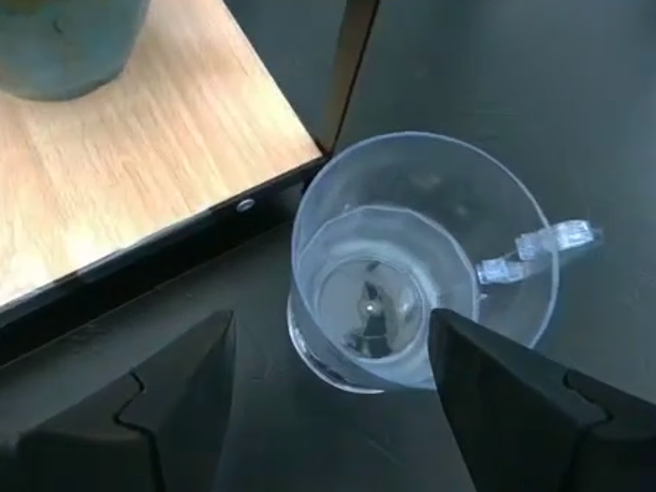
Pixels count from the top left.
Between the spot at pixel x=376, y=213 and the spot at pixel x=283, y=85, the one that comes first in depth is the spot at pixel x=376, y=213.
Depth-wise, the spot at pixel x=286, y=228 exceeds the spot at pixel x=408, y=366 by 0.05 m.
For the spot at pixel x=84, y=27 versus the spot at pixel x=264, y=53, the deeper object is the spot at pixel x=264, y=53.
